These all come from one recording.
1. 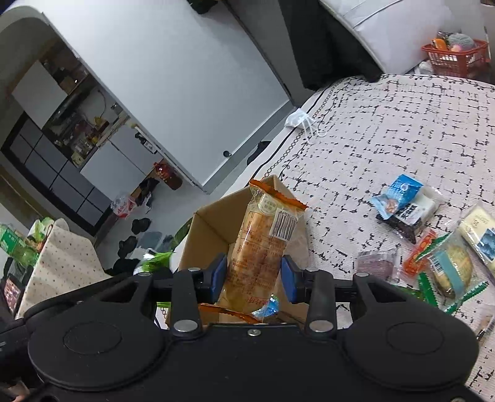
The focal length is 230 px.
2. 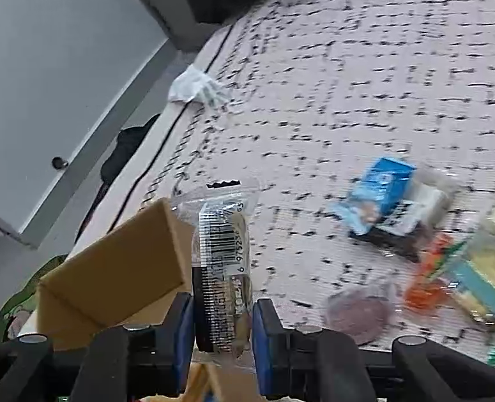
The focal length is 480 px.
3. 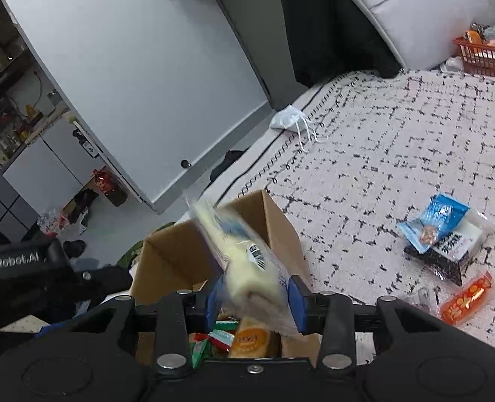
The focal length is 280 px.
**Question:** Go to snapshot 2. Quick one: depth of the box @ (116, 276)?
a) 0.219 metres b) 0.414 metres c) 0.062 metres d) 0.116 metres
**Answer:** b

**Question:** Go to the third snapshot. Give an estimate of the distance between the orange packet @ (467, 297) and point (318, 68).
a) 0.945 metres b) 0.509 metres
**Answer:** b

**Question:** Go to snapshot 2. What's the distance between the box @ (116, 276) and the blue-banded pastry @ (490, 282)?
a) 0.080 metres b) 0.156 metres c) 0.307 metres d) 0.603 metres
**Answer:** c

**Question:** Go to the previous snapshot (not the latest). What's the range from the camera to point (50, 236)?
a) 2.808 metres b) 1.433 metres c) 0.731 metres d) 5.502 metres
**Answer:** b

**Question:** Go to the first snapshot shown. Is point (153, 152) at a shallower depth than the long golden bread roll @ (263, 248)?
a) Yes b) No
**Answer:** b

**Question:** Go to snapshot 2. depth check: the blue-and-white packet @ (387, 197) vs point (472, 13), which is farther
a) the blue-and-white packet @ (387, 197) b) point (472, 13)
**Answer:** b

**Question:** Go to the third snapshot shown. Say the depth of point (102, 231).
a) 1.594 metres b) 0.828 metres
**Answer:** a

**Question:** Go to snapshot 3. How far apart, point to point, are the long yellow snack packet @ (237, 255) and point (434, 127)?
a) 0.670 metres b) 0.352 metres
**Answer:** b

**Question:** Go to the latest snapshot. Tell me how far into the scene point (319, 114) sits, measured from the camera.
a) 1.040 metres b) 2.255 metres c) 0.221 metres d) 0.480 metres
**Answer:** d

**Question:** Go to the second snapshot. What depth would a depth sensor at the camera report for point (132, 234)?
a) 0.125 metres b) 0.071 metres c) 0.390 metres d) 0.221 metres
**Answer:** c

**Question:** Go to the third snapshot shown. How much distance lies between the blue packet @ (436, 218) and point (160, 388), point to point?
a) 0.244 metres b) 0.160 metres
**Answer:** a

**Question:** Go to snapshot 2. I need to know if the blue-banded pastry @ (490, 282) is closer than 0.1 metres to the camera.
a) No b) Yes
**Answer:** a

